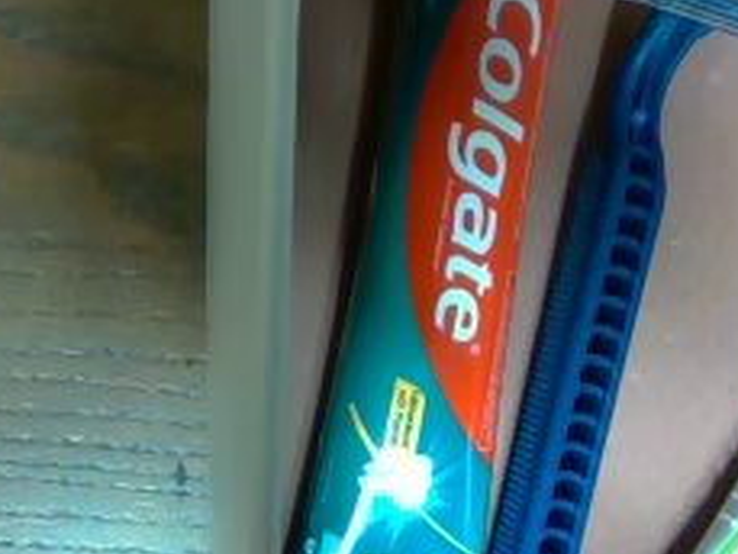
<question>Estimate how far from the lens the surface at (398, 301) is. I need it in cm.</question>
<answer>14.6 cm</answer>
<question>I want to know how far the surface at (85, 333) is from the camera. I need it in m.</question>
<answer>0.153 m</answer>
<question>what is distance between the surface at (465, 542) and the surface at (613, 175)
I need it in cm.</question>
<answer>5.7 cm</answer>
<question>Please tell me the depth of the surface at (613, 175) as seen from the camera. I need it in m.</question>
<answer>0.160 m</answer>
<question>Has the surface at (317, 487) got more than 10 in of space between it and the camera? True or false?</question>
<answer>false</answer>
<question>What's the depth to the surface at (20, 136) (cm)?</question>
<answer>14.8 cm</answer>
